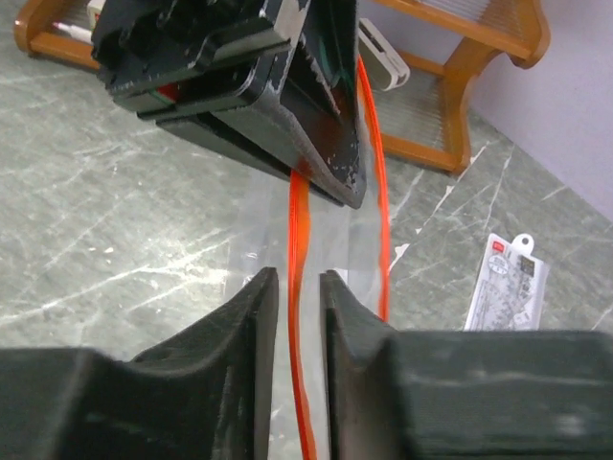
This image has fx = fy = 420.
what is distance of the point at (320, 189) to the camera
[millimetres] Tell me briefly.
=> Measured from the camera, the point at (320, 189) is 165mm away.
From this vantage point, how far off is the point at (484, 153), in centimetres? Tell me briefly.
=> Along the camera's viewing axis, the point at (484, 153) is 55.5cm out.
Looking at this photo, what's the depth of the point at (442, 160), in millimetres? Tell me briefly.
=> Measured from the camera, the point at (442, 160) is 489mm away.
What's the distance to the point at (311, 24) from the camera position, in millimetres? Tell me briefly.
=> The range from the camera to the point at (311, 24) is 130mm.
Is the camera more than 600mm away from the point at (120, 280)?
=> No
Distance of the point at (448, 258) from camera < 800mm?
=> Yes
